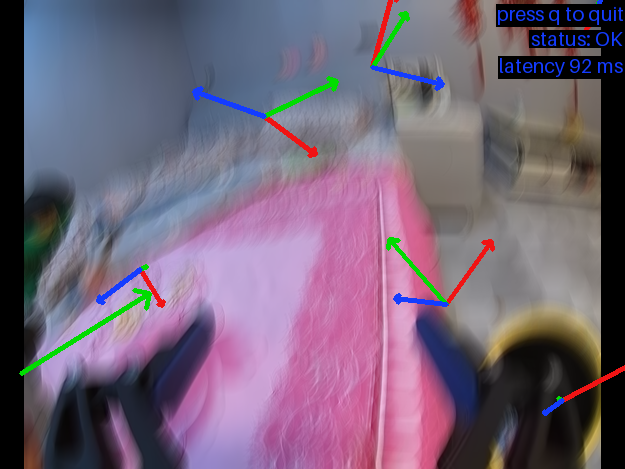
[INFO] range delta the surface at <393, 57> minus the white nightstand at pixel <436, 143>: 67.3cm
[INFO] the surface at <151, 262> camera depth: 60.9cm
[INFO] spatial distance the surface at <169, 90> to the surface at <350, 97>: 186.0cm
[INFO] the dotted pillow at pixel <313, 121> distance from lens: 158.5cm
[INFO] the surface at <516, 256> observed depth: 94.0cm
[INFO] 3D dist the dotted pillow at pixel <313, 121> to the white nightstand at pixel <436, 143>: 85.4cm
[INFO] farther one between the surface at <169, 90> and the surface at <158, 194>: The surface at <169, 90>
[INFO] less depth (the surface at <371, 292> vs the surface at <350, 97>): The surface at <371, 292>
